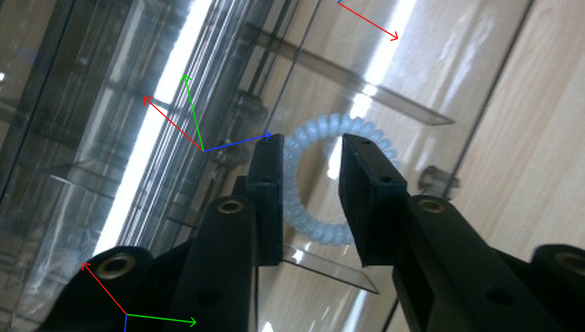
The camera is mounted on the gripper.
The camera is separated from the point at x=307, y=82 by 19.2 cm.
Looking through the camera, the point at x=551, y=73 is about 19.8 cm away.
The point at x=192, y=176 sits 19.3 cm from the camera.
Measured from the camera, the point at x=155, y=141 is 19.0 cm away.
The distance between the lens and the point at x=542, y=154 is 20.3 cm.
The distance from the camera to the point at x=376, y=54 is 19.3 cm.
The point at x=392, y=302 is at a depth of 20.7 cm.
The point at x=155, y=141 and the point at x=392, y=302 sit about 19.2 cm from each other.
